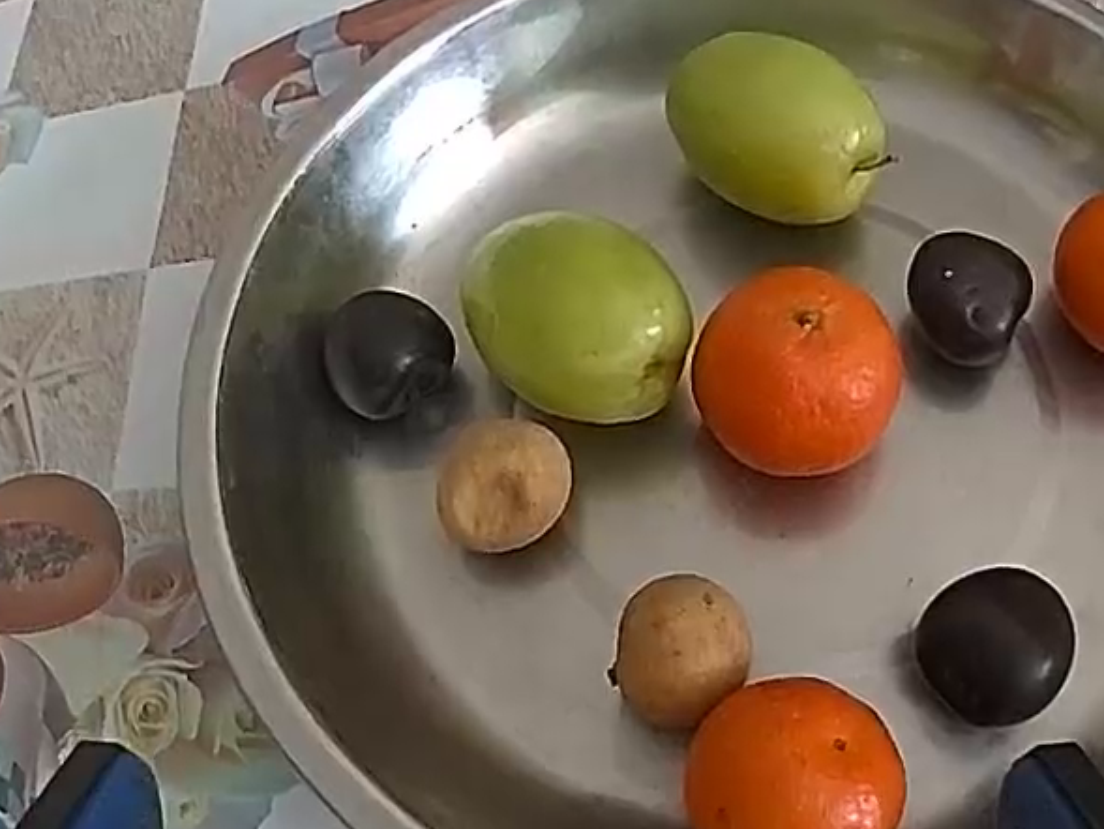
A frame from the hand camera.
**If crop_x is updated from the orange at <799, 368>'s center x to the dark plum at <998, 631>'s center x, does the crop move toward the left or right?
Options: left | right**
right

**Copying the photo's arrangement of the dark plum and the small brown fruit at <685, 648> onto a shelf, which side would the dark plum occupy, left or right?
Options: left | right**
right

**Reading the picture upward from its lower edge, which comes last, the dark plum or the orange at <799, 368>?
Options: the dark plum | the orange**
the orange

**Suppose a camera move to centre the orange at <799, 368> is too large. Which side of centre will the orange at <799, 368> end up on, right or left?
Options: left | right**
left

